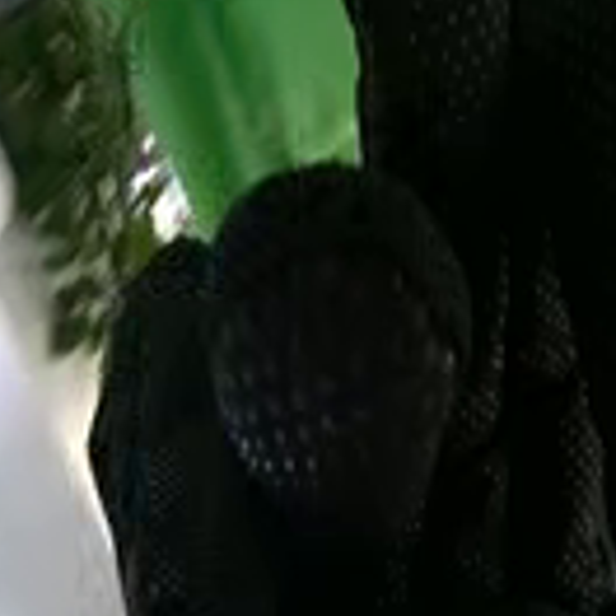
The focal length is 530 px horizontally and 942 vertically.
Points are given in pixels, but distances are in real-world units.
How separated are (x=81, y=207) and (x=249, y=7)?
70.25 inches

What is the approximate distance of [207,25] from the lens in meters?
1.398

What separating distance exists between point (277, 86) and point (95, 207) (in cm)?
174.5

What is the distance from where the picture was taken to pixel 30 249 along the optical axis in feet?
9.285

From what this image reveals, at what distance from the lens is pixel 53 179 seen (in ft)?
9.240

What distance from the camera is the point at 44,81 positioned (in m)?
2.732

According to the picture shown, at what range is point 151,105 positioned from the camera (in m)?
1.408

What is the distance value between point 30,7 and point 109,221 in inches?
25.92

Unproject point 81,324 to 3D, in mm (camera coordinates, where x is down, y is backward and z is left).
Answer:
(48, -2970, 1182)

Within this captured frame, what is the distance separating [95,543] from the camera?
2872 mm

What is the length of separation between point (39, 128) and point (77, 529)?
1.147 m

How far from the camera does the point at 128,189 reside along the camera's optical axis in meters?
2.827

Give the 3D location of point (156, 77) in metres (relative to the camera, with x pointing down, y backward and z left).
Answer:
(-0.334, -1.406, 0.382)

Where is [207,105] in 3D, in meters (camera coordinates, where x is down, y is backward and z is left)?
(-0.303, -1.438, 0.259)

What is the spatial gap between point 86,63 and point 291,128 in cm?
169.2

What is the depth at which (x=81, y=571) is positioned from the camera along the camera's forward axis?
291.9 centimetres

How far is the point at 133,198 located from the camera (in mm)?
2835

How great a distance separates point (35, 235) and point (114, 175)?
0.439m
